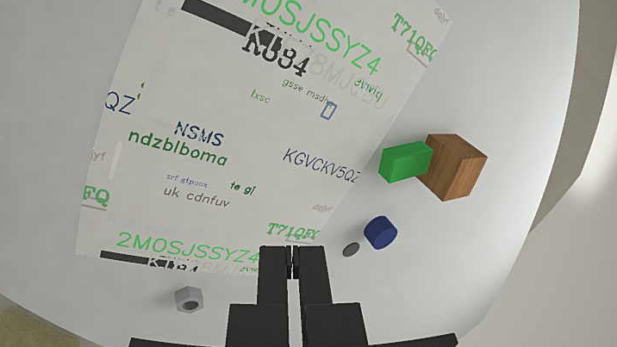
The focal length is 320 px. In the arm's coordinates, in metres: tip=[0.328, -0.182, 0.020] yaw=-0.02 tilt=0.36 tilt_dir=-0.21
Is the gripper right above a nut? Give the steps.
Nut: at (189, 295)
Where the gripper would land: (246, 165)
Offset right in the image ≈ -0.065 m
Offset up in the image ≈ -0.123 m
Image right, in the arm's axes = (cos(yaw), sin(yaw)) = (cos(-0.02), sin(-0.02)) = (1.000, -0.020)
Image up, in the arm's axes = (-sin(yaw), cos(yaw)) = (0.020, 1.000)
Move = offset right · image right + offset up · image up = -0.065 · (1.000, -0.020) + (-0.123) · (0.020, 1.000) = (-0.067, -0.122) m
Goal = tip + move = (0.328, -0.182) + (-0.067, -0.122) = (0.261, -0.304) m
Distance to move = √((-0.067)² + (-0.122)²) = 0.139 m
Lined up (within 0.02 m)? 0.139 ≥ 0.02, so no
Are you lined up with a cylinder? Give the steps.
Cylinder: at (380, 232)
Where the gripper would land: (246, 165)
Offset right in the image ≈ 0.132 m
Offset up in the image ≈ -0.099 m
Image right, in the arm's axes = (cos(yaw), sin(yaw)) = (cos(-0.02), sin(-0.02)) = (1.000, -0.020)
Image up, in the arm's axes = (-sin(yaw), cos(yaw)) = (0.020, 1.000)
Move = offset right · image right + offset up · image up = 0.132 · (1.000, -0.020) + (-0.099) · (0.020, 1.000) = (0.130, -0.102) m
Goal = tip + move = (0.328, -0.182) + (0.130, -0.102) = (0.458, -0.284) m
Distance to move = √(0.130² + (-0.102)²) = 0.165 m
Lined up (within 0.02 m)? 0.165 ≥ 0.02, so no
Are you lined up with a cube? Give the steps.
Cube: at (451, 166)
Where the gripper would land: (246, 165)
Offset right in the image ≈ 0.178 m
Offset up in the image ≈ -0.013 m
Image right, in the arm's axes = (cos(yaw), sin(yaw)) = (cos(-0.02), sin(-0.02)) = (1.000, -0.020)
Image up, in the arm's axes = (-sin(yaw), cos(yaw)) = (0.020, 1.000)
Move = offset right · image right + offset up · image up = 0.178 · (1.000, -0.020) + (-0.013) · (0.020, 1.000) = (0.178, -0.017) m
Goal = tip + move = (0.328, -0.182) + (0.178, -0.017) = (0.506, -0.199) m
Distance to move = √(0.178² + (-0.017)²) = 0.179 m
Lined up (within 0.02 m)? 0.179 ≥ 0.02, so no
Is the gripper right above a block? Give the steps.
Block: at (405, 161)
Where the gripper would land: (246, 165)
Offset right in the image ≈ 0.137 m
Offset up in the image ≈ -0.013 m
Image right, in the arm's axes = (cos(yaw), sin(yaw)) = (cos(-0.02), sin(-0.02)) = (1.000, -0.020)
Image up, in the arm's axes = (-sin(yaw), cos(yaw)) = (0.020, 1.000)
Move = offset right · image right + offset up · image up = 0.137 · (1.000, -0.020) + (-0.013) · (0.020, 1.000) = (0.137, -0.016) m
Goal = tip + move = (0.328, -0.182) + (0.137, -0.016) = (0.465, -0.198) m
Distance to move = √(0.137² + (-0.016)²) = 0.138 m
Lined up (within 0.02 m)? 0.138 ≥ 0.02, so no
